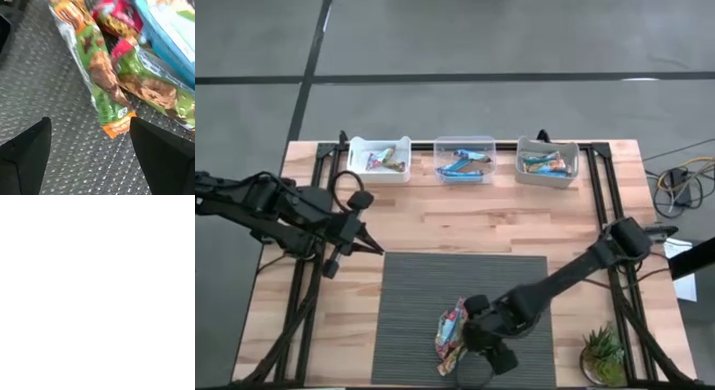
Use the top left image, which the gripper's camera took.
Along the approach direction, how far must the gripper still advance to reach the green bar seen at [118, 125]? 13 millimetres.
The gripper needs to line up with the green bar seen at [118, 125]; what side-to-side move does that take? Right: 18 millimetres.
